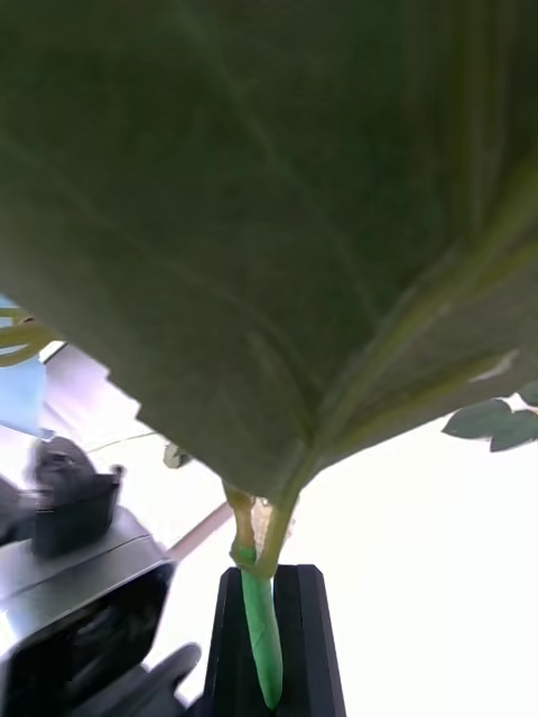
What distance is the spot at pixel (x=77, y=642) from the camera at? Estimated at 0.10 meters.
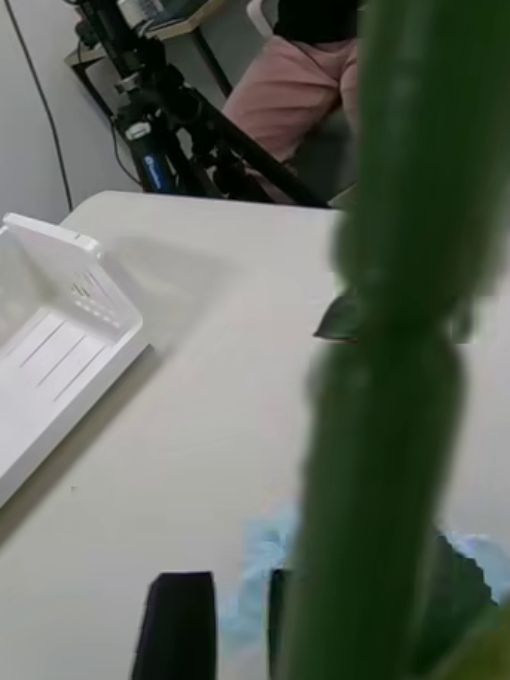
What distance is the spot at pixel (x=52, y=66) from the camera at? Estimated at 2.02 meters.
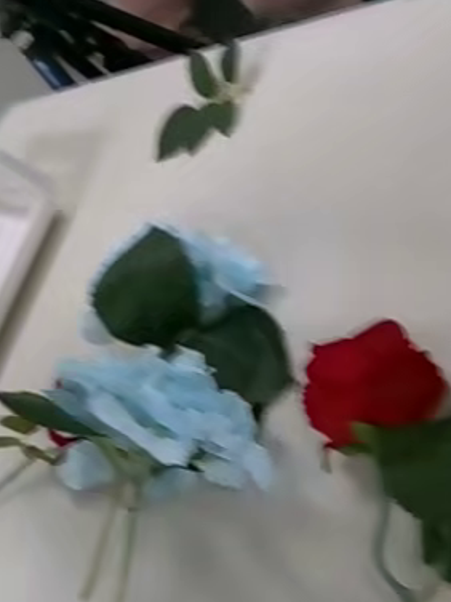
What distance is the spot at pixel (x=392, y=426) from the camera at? Estimated at 0.32 meters.
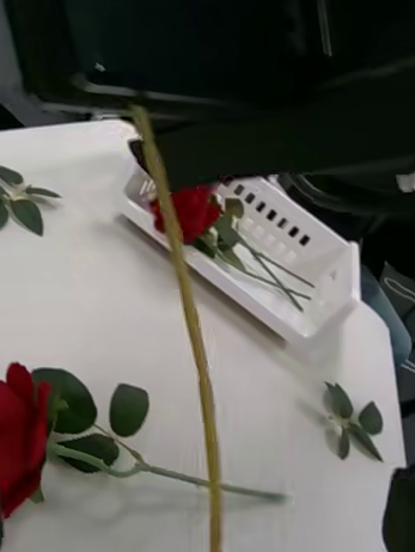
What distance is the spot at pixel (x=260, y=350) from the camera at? Estimated at 0.63 meters.
